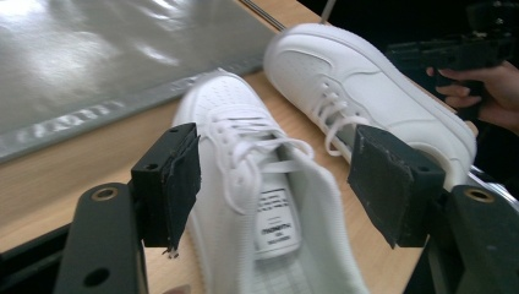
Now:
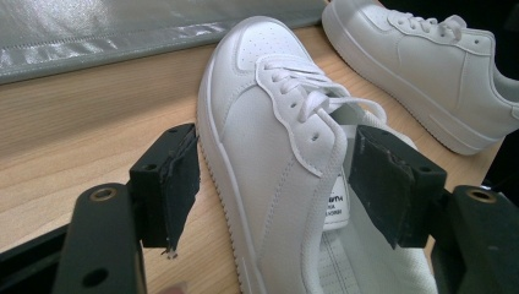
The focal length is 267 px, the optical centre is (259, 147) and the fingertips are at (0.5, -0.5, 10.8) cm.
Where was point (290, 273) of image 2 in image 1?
out of view
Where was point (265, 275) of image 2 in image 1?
out of view
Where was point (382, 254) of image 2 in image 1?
[331, 272]
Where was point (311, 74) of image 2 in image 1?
[255, 119]
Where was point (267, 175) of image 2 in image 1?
[213, 215]
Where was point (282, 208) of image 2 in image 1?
[221, 243]
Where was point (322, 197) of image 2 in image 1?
[246, 231]
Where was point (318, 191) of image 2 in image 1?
[243, 226]
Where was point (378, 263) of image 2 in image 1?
[328, 280]
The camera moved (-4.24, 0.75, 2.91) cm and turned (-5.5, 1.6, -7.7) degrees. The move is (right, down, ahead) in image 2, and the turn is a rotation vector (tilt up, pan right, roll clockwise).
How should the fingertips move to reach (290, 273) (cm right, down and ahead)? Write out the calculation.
Same point in image 1: out of view, so can't triangulate
Depth ≈ 11.8 cm
Right of the camera = (x - centre x) × depth / focal length = (290 - 259) × 11.8 / 267 = 1.4 cm
Down from the camera = (y - centre y) × depth / focal length = (273 - 147) × 11.8 / 267 = 5.6 cm
From the fingertips = (right, down, depth) - fingertips = (1.4, 5.6, 11.8) - (0.5, -0.5, 10.8) = (0.9, 6.1, 1.0) cm
Is that point where the fingertips would close? no
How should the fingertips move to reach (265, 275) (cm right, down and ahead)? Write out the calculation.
Same point in image 1: out of view, so can't triangulate
Depth ≈ 13.2 cm
Right of the camera = (x - centre x) × depth / focal length = (265 - 259) × 13.2 / 267 = 0.3 cm
Down from the camera = (y - centre y) × depth / focal length = (275 - 147) × 13.2 / 267 = 6.3 cm
From the fingertips = (right, down, depth) - fingertips = (0.3, 6.3, 13.2) - (0.5, -0.5, 10.8) = (-0.2, 6.8, 2.4) cm
Is that point where the fingertips would close? no
